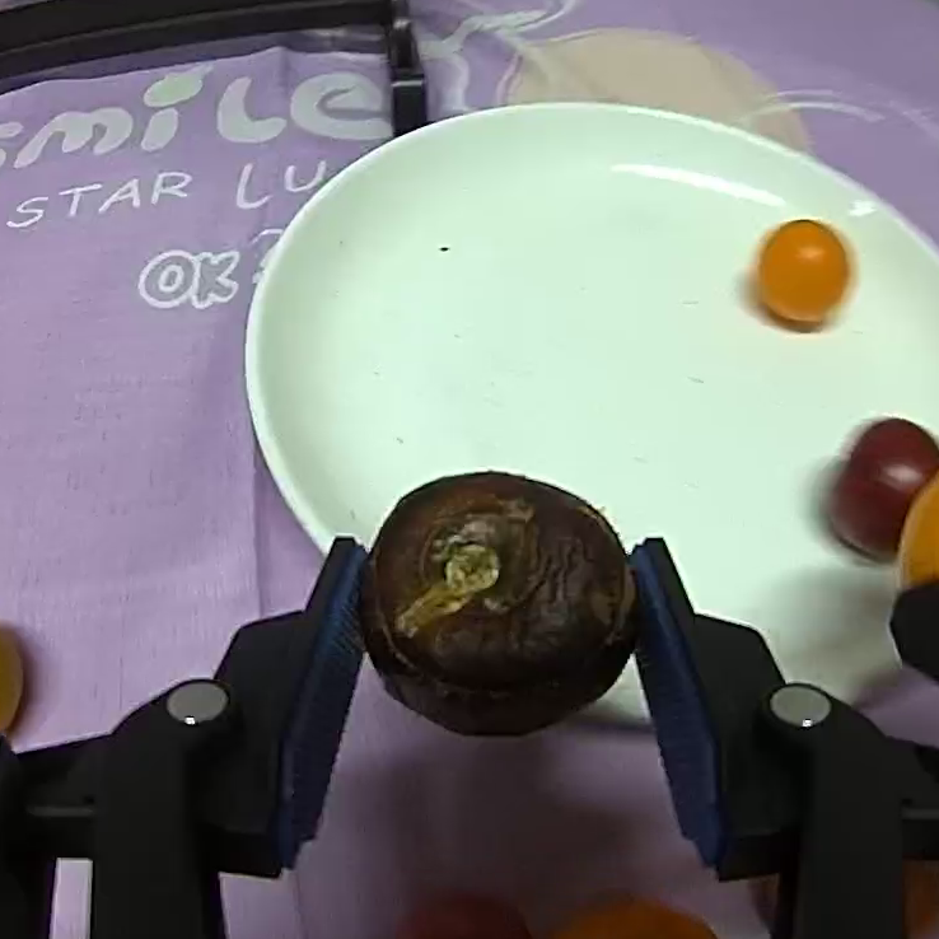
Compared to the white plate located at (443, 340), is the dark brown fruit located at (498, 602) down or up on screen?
Down.
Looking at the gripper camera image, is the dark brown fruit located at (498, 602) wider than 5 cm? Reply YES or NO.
NO.
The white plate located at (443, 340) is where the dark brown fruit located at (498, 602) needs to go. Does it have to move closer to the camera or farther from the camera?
Farther.
